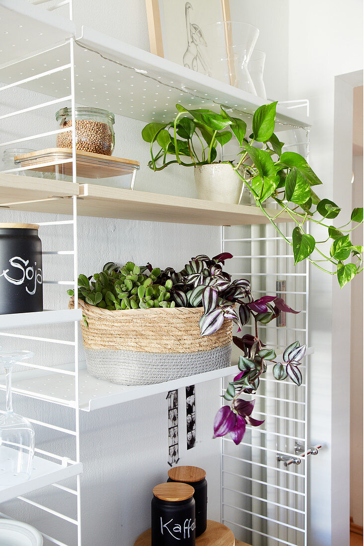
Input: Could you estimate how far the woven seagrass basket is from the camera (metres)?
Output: 1.53 m
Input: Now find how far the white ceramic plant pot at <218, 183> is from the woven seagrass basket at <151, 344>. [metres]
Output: 0.46 m
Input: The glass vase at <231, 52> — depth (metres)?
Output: 1.85 m
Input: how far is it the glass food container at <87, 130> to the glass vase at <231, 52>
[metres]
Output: 0.53 m
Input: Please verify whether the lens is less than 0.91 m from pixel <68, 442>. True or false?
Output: false
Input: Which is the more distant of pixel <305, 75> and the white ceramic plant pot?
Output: pixel <305, 75>
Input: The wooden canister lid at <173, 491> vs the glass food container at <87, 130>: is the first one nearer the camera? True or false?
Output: false
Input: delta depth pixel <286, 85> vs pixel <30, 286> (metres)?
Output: 1.00 m
